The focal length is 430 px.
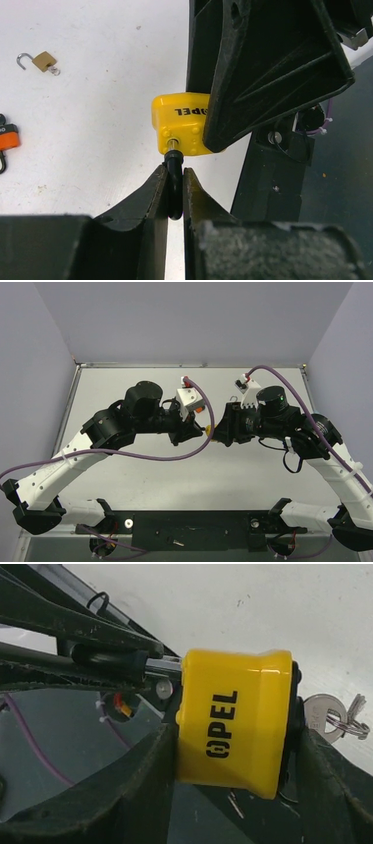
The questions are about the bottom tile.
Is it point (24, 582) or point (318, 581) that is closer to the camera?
point (24, 582)

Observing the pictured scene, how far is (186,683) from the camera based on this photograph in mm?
134

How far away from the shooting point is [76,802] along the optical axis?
84mm

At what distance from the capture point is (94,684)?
148 mm

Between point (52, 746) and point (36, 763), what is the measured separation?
2.26 inches

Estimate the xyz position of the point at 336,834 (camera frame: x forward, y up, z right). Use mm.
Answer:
(82, -26, 30)

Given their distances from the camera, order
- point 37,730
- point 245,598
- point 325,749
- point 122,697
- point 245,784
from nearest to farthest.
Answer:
point 325,749
point 245,784
point 245,598
point 122,697
point 37,730

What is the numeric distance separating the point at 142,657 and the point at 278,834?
1.380 feet

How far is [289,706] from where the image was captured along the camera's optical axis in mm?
131

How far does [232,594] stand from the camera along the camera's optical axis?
1.780ft

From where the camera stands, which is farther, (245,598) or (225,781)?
(245,598)

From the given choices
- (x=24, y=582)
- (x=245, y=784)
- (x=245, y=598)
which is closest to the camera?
(x=245, y=784)

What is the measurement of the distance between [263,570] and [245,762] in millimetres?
426

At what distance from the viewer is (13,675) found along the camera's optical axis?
0.136 m

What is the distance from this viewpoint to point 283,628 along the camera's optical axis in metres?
0.499

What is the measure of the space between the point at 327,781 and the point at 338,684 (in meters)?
0.396

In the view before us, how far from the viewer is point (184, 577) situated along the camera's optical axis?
59.0 centimetres

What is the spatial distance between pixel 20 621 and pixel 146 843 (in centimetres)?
7.6

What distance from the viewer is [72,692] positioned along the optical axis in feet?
2.469

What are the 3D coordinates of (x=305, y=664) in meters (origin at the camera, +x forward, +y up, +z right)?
(0.483, 0.046, 0.140)

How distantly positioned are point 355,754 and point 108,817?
1.401 feet

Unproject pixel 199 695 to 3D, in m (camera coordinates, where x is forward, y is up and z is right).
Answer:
(0.133, 0.003, 0.005)

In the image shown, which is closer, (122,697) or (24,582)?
(24,582)
